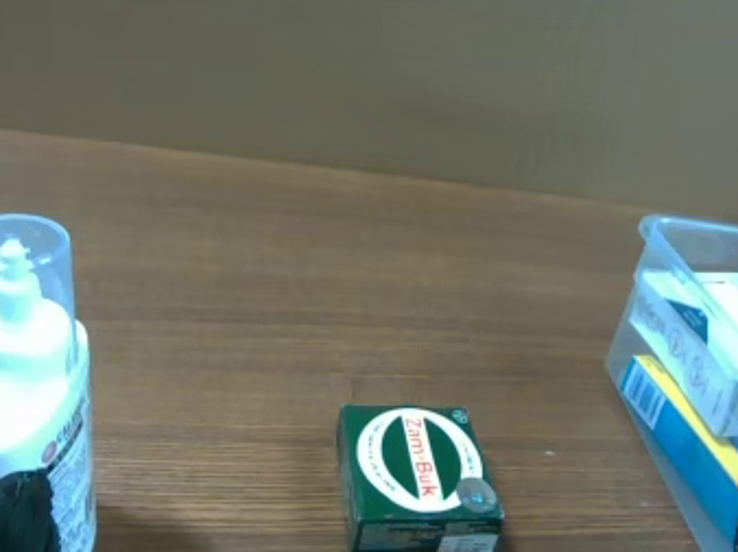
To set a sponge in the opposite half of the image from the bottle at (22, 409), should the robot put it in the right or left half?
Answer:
right
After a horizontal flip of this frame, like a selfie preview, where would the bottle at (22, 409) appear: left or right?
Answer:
right
